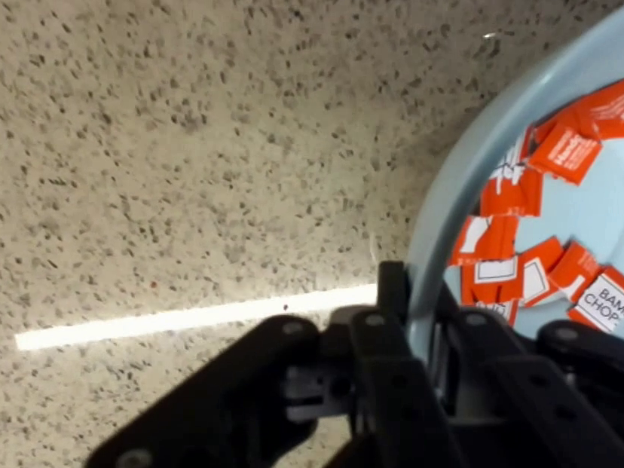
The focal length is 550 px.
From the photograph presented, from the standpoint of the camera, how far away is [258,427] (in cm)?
10.7

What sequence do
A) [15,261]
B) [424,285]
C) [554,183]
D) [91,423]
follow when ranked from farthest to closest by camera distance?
[91,423]
[15,261]
[554,183]
[424,285]

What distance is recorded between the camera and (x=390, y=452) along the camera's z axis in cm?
7.9

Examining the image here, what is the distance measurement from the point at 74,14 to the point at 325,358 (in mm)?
175

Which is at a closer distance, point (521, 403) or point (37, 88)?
point (521, 403)

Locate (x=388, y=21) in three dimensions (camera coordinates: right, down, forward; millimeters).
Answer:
(30, -83, 217)

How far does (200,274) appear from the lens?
246 millimetres

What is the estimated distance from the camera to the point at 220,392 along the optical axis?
0.101 meters

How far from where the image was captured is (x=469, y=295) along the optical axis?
0.718 ft

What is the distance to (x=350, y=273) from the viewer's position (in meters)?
0.246

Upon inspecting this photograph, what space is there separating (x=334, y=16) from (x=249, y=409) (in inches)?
6.55

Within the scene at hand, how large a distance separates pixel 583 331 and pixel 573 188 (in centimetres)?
10.7

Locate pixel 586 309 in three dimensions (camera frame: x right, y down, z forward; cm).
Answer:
(11.2, 3.1, 22.7)

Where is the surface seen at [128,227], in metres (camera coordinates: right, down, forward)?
(-0.080, -0.003, 0.239)

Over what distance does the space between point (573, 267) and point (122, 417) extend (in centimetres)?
21.6

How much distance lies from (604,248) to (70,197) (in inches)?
8.75

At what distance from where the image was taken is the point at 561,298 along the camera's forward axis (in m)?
0.225

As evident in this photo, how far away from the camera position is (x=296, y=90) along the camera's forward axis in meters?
0.224

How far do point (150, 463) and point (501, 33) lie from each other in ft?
0.664

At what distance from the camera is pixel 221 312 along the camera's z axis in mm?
251

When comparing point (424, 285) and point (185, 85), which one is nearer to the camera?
point (424, 285)

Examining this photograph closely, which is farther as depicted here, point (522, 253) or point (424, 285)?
point (522, 253)

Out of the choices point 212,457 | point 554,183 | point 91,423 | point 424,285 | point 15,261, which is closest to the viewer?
point 212,457
